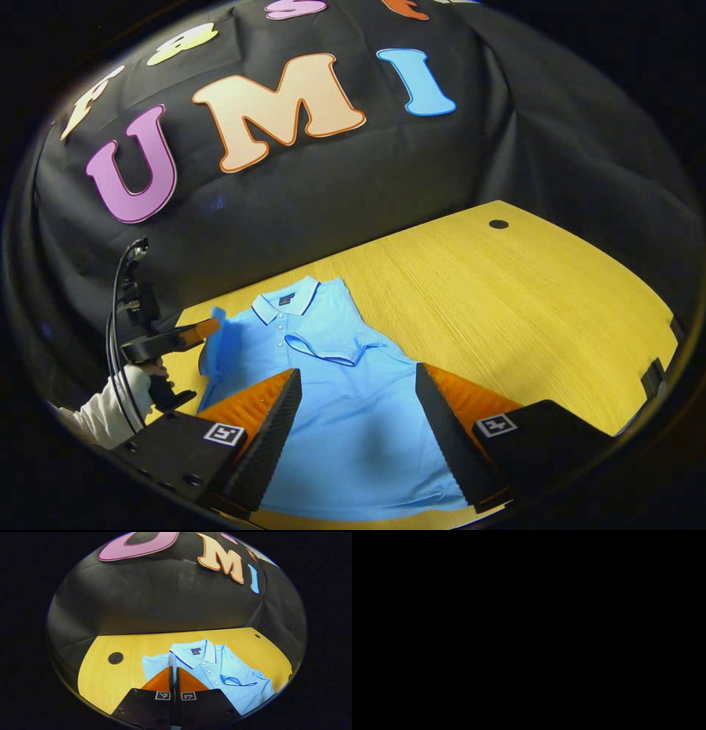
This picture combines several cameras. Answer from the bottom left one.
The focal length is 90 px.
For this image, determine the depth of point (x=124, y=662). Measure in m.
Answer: About 0.19 m
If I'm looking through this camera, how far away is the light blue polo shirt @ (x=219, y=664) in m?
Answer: About 0.23 m
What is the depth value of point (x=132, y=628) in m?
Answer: About 0.30 m
